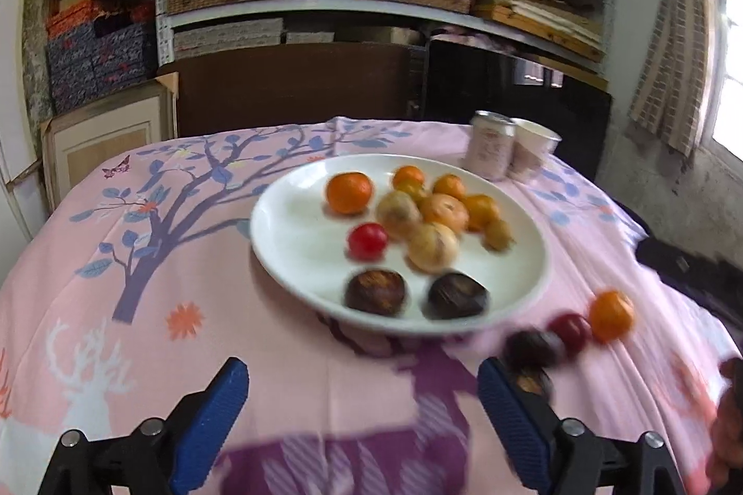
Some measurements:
To slide the paper cup away from the red tomato @ [365, 241], which way should I push it, right or left, from the camera's view? Right
Nudge the paper cup a little rightward in the picture: are the large orange @ [347, 191] and the paper cup then closer together or further apart? Further apart
If a sonar at the camera pinged, whose echo would come back first, the paper cup or the red tomato @ [365, 241]? The red tomato
